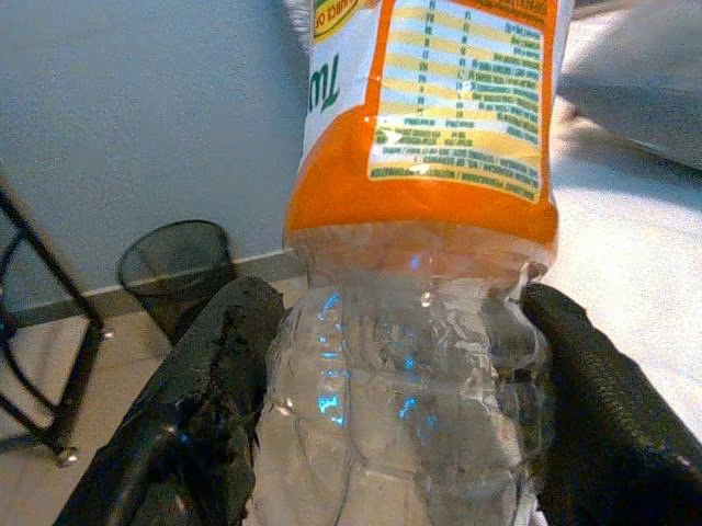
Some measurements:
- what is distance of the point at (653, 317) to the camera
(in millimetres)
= 268
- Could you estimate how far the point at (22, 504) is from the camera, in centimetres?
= 85.0
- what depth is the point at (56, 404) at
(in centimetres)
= 93.4
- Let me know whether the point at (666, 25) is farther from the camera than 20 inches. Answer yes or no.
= no
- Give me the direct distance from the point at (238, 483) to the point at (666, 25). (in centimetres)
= 38.3
